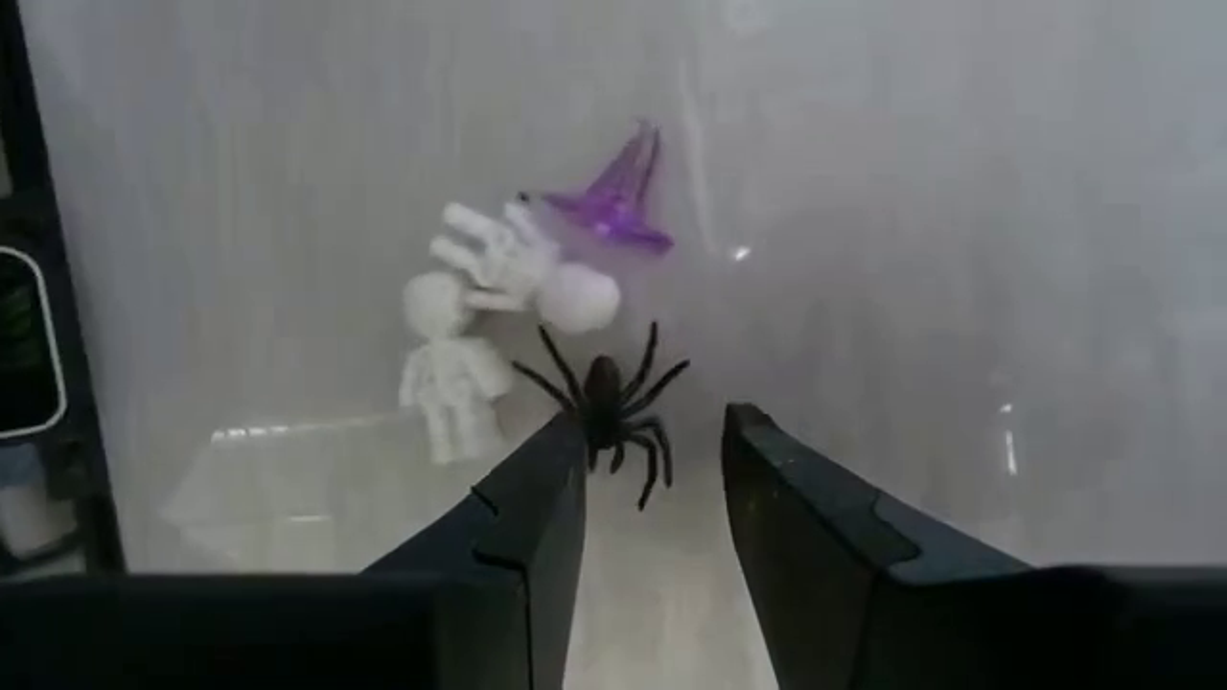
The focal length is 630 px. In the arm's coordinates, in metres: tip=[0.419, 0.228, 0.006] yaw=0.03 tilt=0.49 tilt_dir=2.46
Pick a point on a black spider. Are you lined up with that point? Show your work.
Black spider: at (610, 407)
Going straight down, the gripper lands at: (672, 451)
Offset right in the image ≈ -0.012 m
Offset up in the image ≈ 0.007 m
Image right, in the arm's axes = (cos(yaw), sin(yaw)) = (cos(0.03), sin(0.03)) = (1.000, 0.030)
Image up, in the arm's axes = (-sin(yaw), cos(yaw)) = (-0.030, 1.000)
Move = offset right × image right + offset up × image up = -0.012 × (1.000, 0.030) + 0.007 × (-0.030, 1.000) = (-0.012, 0.007) m
Goal = tip + move = (0.419, 0.228) + (-0.012, 0.007) = (0.407, 0.235) m
Length of the move = √((-0.012)² + 0.007²) = 0.014 m
Lined up (within 0.02 m)? 0.014 < 0.02, so yes
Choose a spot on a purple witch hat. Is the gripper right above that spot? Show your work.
Purple witch hat: at (614, 198)
Going straight down, the gripper lands at: (672, 451)
Offset right in the image ≈ -0.011 m
Offset up in the image ≈ 0.043 m
Image right, in the arm's axes = (cos(yaw), sin(yaw)) = (cos(0.03), sin(0.03)) = (1.000, 0.030)
Image up, in the arm's axes = (-sin(yaw), cos(yaw)) = (-0.030, 1.000)
Move = offset right × image right + offset up × image up = -0.011 × (1.000, 0.030) + 0.043 × (-0.030, 1.000) = (-0.012, 0.043) m
Goal = tip + move = (0.419, 0.228) + (-0.012, 0.043) = (0.407, 0.271) m
Length of the move = √((-0.012)² + 0.043²) = 0.045 m
Lined up (within 0.02 m)? 0.045 ≥ 0.02, so no
